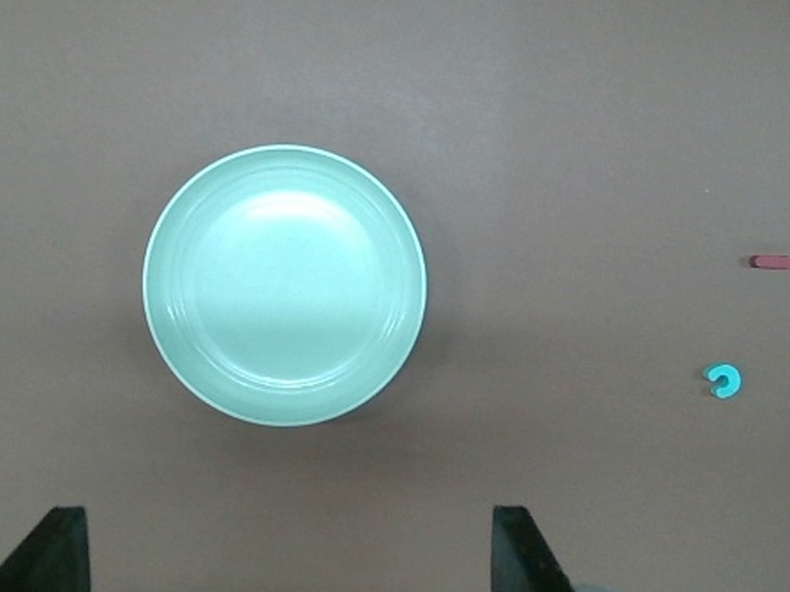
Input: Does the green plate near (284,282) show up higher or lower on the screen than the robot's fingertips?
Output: higher
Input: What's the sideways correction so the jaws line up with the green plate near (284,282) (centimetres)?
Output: left 2.7 cm
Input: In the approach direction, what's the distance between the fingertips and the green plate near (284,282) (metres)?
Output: 0.337 m
